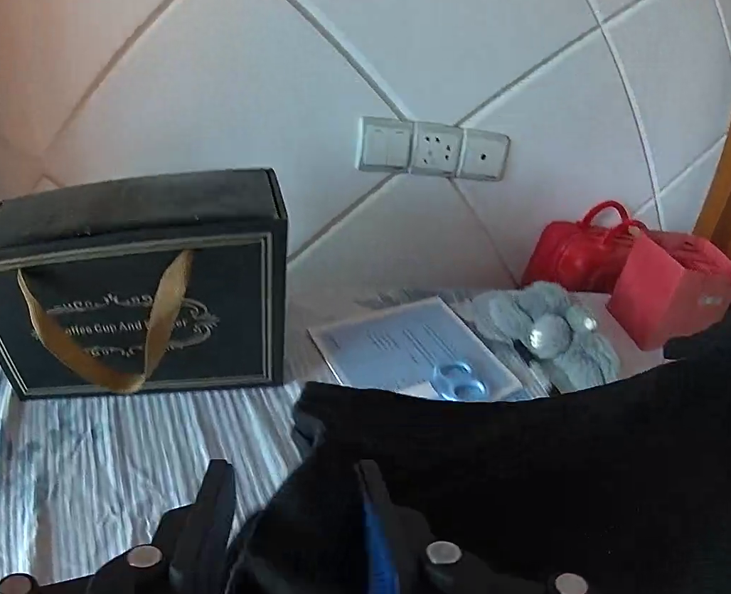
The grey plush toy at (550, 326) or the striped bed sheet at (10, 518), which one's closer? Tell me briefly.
The striped bed sheet is the nearer one.

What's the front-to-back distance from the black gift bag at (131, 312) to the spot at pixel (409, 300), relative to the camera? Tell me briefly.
Just about 246 millimetres.

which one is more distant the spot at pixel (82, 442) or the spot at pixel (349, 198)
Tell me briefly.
The spot at pixel (349, 198), I'd say.

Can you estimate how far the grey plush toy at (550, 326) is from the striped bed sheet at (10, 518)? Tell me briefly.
About 592 millimetres apart.

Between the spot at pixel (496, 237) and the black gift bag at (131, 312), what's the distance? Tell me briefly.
Roughly 682 millimetres in a straight line.

